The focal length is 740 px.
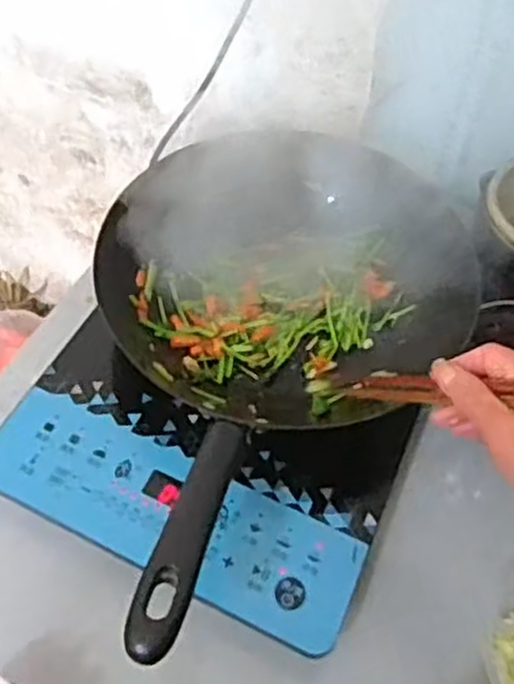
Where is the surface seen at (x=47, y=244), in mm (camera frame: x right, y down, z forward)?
(-366, -180, 1290)

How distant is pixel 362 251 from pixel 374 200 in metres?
0.050

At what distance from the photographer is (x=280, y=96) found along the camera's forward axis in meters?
0.830

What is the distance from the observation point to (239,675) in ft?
1.860

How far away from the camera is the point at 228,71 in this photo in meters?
0.830

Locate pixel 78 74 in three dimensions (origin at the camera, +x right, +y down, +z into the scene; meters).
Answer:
(-0.237, -0.359, 0.946)

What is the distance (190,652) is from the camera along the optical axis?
22.40 inches

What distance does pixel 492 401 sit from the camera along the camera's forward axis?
0.420m

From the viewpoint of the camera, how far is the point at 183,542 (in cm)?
45.6

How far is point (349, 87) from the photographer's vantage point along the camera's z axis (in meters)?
0.773

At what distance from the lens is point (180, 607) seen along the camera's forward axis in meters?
0.436

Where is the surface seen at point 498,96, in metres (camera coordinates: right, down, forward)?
(0.238, -0.245, 0.695)

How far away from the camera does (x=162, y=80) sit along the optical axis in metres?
0.895
